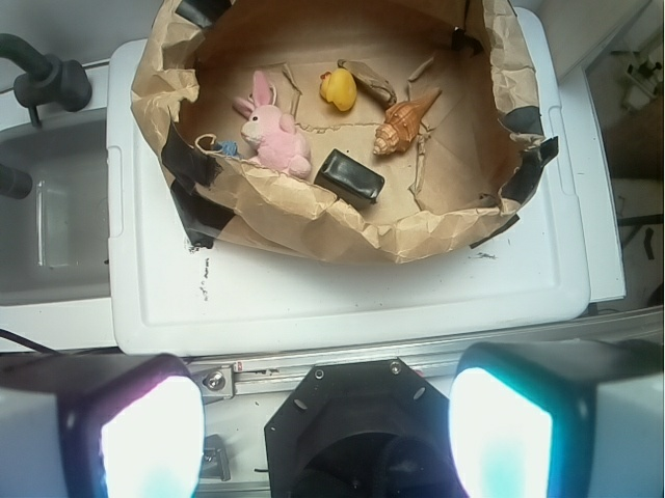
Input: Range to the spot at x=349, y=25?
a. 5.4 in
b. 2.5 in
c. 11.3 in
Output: c
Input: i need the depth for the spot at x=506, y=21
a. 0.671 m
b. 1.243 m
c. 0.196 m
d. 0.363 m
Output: c
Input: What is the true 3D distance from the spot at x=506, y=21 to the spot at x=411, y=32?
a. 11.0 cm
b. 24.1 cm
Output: a
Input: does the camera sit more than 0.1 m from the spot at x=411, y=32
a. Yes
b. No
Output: a
